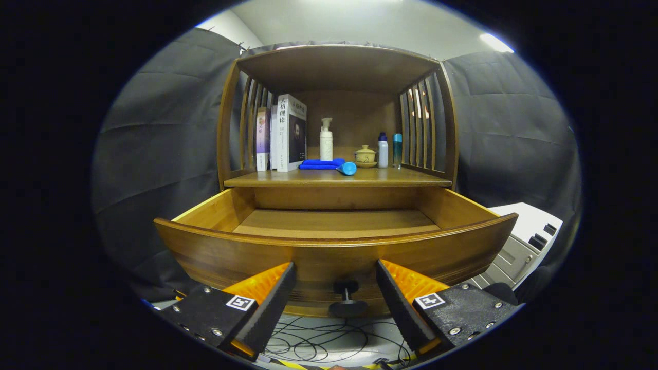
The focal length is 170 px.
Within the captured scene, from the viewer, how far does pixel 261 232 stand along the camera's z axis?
342 mm

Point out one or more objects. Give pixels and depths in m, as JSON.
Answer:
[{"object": "white pump bottle", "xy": [326, 140], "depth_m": 0.539}, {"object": "teal bottle", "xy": [397, 150], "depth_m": 0.560}, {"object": "countertop", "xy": [336, 178], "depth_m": 0.355}, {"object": "folded blue cloth", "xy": [320, 164], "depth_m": 0.520}, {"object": "drawer", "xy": [334, 252], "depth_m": 0.137}, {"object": "small lidded cup", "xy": [365, 155], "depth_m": 0.529}]

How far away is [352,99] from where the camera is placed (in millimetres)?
594

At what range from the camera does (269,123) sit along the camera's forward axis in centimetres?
47.2

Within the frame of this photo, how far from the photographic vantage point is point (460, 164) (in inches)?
39.05

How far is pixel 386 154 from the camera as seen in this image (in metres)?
0.531

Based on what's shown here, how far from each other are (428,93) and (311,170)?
46.0cm

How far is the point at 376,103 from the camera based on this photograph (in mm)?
595

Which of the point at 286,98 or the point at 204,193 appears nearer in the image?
the point at 286,98

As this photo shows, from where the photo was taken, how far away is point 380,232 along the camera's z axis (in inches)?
13.83

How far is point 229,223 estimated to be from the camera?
320 mm

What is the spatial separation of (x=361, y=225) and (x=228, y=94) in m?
0.487

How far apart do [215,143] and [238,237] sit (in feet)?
3.153

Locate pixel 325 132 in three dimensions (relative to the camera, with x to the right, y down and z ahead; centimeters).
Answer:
(-2.5, -22.8, 53.6)

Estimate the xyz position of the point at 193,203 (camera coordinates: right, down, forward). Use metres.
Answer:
(-0.769, 0.072, 0.685)

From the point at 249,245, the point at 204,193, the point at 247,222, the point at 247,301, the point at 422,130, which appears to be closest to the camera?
the point at 247,301

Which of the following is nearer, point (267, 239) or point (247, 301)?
point (247, 301)

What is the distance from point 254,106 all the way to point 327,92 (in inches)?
12.66
